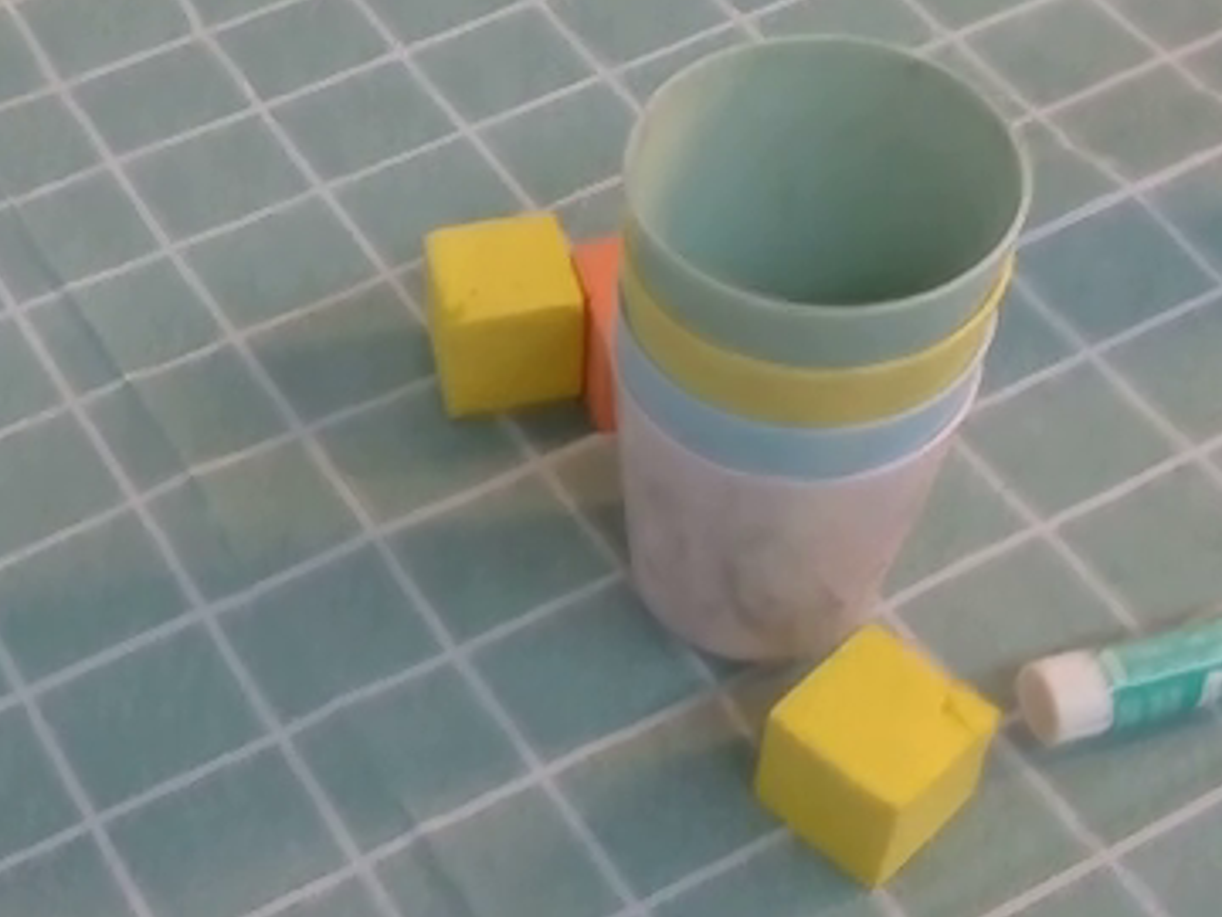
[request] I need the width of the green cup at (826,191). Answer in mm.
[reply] Roughly 73 mm
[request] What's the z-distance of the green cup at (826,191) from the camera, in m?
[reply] Roughly 0.423 m
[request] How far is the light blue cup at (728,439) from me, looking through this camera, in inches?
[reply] Roughly 15.9 in
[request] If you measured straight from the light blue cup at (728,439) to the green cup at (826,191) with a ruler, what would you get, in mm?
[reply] Roughly 60 mm
